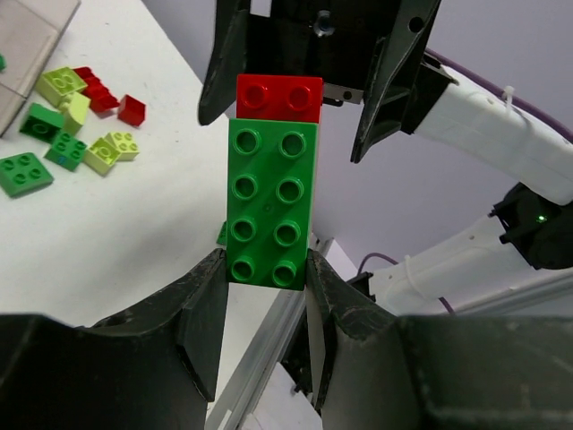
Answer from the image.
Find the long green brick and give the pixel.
(269,206)
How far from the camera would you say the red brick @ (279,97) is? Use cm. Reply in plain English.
Looks like 12.9 centimetres.
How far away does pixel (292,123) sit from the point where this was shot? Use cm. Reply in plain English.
12.3 centimetres from the camera.
